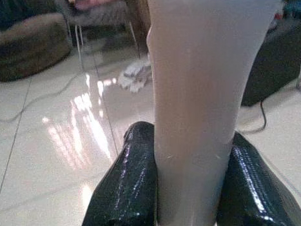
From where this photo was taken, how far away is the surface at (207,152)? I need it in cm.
about 6.2 cm
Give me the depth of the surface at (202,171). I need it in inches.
about 2.6 in
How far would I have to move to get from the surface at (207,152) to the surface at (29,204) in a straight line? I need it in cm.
about 107.9 cm
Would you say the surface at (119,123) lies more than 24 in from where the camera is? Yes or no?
yes
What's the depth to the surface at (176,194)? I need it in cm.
about 6.9 cm
